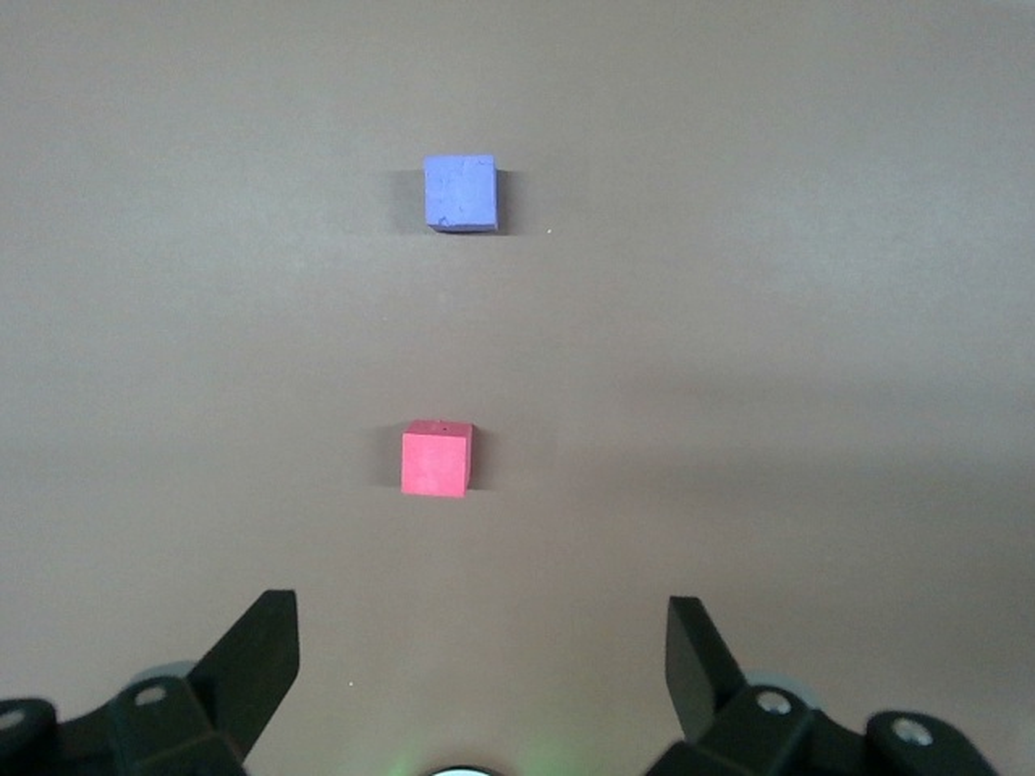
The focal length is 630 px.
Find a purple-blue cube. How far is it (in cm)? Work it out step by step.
Location: (458, 181)
Edge pixels: (459, 155), (462, 231)
Size in pixels = sqrt((462 - 459)**2 + (231 - 155)**2) = 76 px
Real size ~ 6.4 cm
Distance = focal length * real size / size in pixels = 630 * 6.4 / 76 = 53.1 cm
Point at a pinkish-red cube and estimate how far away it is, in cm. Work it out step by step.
Location: (437, 445)
Edge pixels: (403, 456), (469, 461)
Size in pixels = sqrt((469 - 403)**2 + (461 - 456)**2) = 66 px
Real size ~ 6.2 cm
Distance = focal length * real size / size in pixels = 630 * 6.2 / 66 = 59.2 cm
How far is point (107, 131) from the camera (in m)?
0.596
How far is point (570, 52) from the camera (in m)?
0.583
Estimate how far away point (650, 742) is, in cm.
70.1
